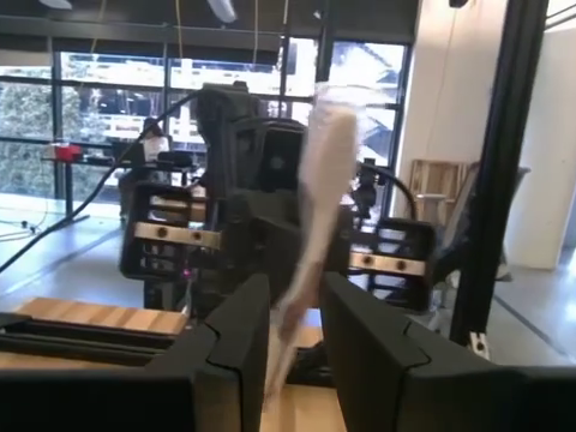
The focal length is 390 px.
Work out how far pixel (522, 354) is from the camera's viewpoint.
92.3 inches
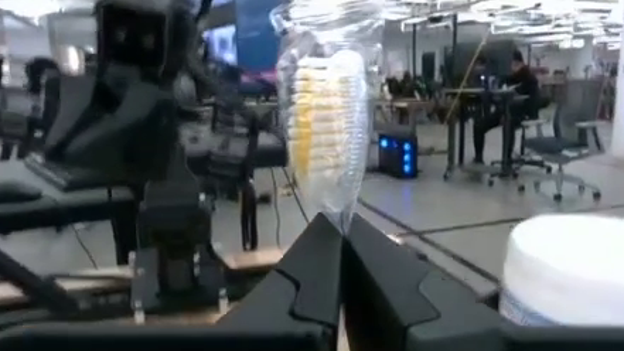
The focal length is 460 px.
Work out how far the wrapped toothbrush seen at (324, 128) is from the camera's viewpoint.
4.0 inches
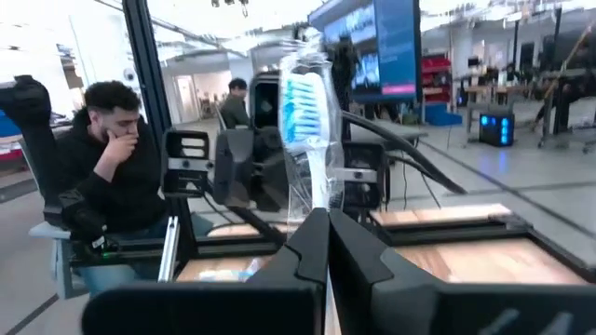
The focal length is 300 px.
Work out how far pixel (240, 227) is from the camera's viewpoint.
30.3 inches
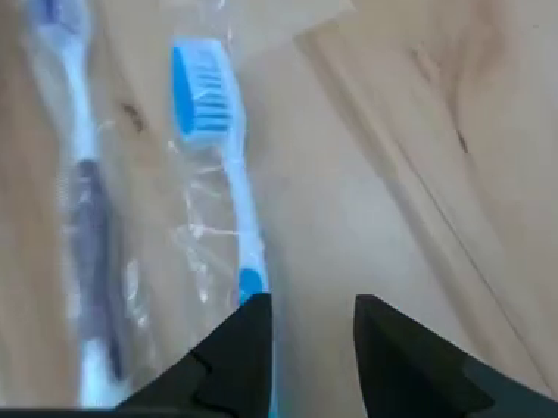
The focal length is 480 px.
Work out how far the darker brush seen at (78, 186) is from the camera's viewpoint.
5.2 inches
